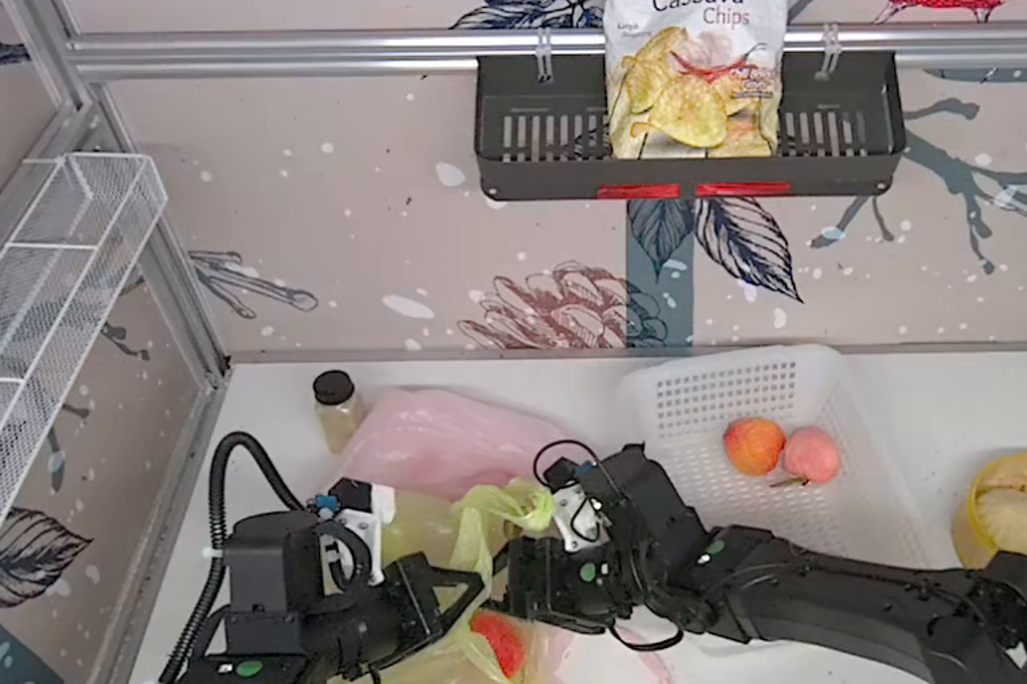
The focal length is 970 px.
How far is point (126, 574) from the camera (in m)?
1.088
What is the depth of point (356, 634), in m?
0.707
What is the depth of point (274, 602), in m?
0.641
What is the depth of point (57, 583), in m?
0.958
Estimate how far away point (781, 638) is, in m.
0.674
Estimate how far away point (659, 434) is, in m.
1.119
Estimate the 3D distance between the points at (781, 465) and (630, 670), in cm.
28.5
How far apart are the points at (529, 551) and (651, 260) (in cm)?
50.6
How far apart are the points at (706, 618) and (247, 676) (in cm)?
31.5
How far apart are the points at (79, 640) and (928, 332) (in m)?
1.059
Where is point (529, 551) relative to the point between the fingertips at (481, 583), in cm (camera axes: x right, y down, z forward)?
4.2, -2.8, -0.8
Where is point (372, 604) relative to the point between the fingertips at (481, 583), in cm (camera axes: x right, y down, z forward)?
-6.7, 0.0, -10.2
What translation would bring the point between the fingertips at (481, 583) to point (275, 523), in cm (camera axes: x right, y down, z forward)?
-12.2, -6.5, -15.0
